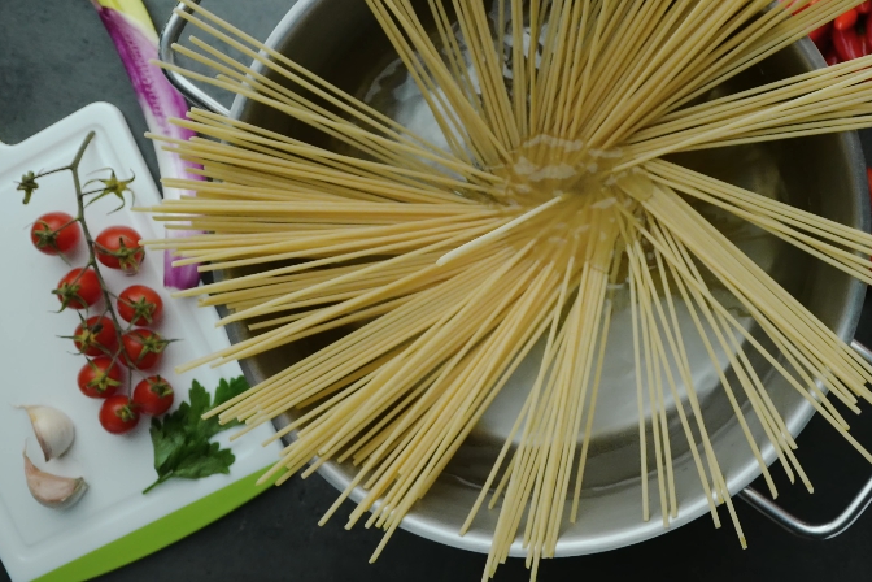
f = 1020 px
Query: So how far away from us is the stainless steel pot in this picture?
Result: 46.8 centimetres.
Query: So how far away from us is the parsley sprig in this picture?
Result: 53.7 centimetres.
Query: What would the parsley sprig measure tip to tip?
Result: 7.7 centimetres.
Query: how wide the parsley sprig is?
Result: 4.7 centimetres.
Query: Please compute the straight-line distance between the parsley sprig at <193, 435> and the stainless steel pot at <613, 448>.
Result: 22.7 centimetres.
